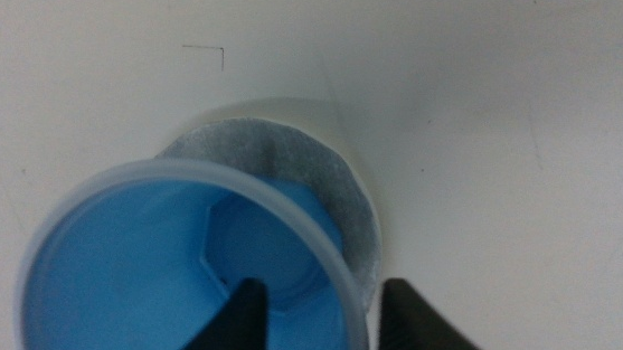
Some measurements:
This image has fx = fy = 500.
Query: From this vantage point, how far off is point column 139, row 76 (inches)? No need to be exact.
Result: It's 7 inches away.
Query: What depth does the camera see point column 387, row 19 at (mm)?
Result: It's about 160 millimetres away.
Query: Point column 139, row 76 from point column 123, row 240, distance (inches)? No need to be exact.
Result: About 2 inches apart.
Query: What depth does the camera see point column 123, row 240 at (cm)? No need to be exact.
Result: 15 centimetres.
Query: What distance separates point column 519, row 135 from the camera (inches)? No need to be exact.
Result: That's 6 inches.
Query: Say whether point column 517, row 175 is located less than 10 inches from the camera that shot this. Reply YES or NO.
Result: YES
